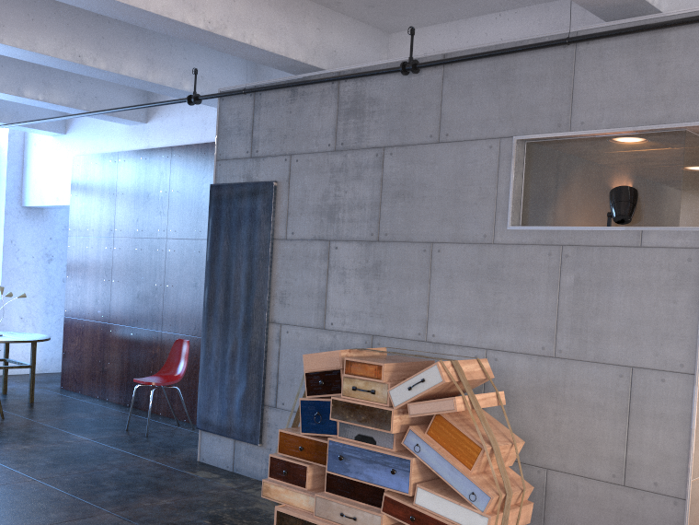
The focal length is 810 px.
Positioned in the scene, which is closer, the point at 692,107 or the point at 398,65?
the point at 692,107

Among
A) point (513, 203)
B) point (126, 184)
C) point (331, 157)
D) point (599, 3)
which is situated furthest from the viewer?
point (126, 184)

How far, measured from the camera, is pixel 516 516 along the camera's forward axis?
4.62 metres

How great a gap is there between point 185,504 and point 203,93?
413cm

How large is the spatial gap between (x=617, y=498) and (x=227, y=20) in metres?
4.26

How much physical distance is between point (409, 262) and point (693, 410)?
86.4 inches

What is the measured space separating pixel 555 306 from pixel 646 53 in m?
1.56

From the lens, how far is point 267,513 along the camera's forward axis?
5.87 metres

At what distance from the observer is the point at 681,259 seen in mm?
4524

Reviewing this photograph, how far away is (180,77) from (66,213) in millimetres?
5534

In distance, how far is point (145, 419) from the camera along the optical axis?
9.21 metres

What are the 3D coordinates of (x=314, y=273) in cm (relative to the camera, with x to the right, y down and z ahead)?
(-28, 9, 649)

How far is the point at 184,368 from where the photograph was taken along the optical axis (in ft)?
28.6

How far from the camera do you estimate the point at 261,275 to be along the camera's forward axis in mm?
6858

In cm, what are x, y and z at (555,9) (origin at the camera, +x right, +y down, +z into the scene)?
(159, -194, 634)

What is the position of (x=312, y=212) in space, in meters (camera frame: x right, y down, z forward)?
(-0.30, -0.40, 6.54)

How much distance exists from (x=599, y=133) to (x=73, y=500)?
4444mm

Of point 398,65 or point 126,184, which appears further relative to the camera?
point 126,184

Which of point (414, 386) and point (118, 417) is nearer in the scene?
point (414, 386)

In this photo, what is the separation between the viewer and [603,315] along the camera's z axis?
15.8 feet

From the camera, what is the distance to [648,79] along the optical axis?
15.5 feet

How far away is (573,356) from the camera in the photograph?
493cm

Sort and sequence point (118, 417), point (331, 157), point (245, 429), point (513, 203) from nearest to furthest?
1. point (513, 203)
2. point (331, 157)
3. point (245, 429)
4. point (118, 417)
